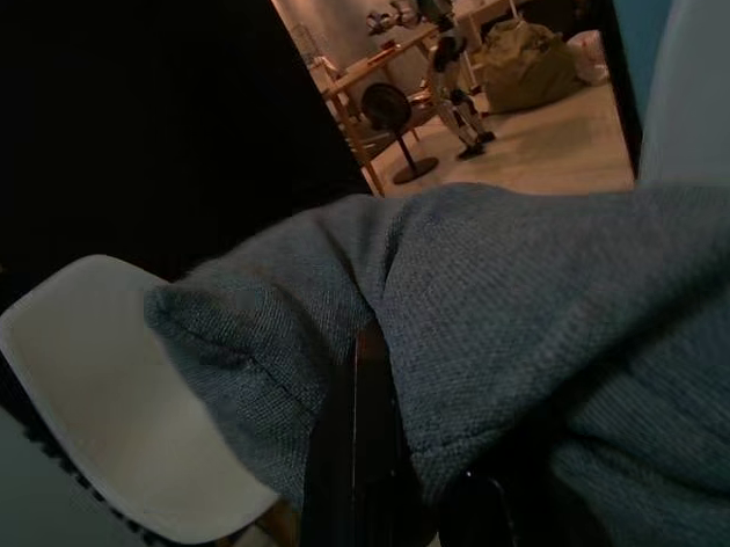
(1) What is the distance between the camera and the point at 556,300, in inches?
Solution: approximately 2.6 inches
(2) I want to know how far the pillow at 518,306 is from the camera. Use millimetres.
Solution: approximately 68 millimetres
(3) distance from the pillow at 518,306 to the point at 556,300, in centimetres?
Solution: approximately 0.5 centimetres
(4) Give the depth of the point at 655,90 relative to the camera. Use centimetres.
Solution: approximately 50.3 centimetres
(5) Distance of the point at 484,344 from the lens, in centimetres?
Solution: approximately 6.8 centimetres
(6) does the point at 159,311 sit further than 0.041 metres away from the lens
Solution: yes
